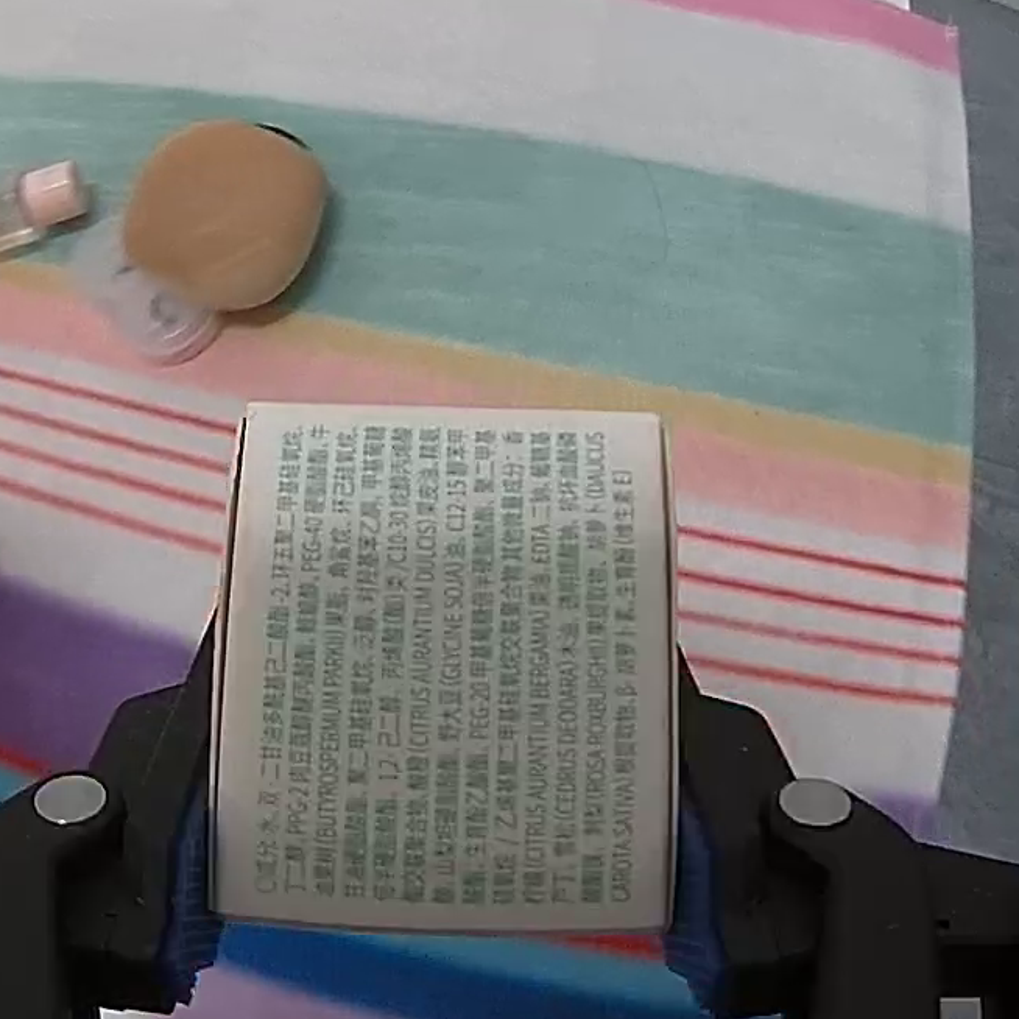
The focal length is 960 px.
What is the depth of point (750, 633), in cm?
24.8
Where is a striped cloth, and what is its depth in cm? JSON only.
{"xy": [611, 173], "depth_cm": 31.6}
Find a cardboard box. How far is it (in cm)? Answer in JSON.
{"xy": [446, 602], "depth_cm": 8.6}
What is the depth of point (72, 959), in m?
0.06
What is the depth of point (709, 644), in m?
0.25
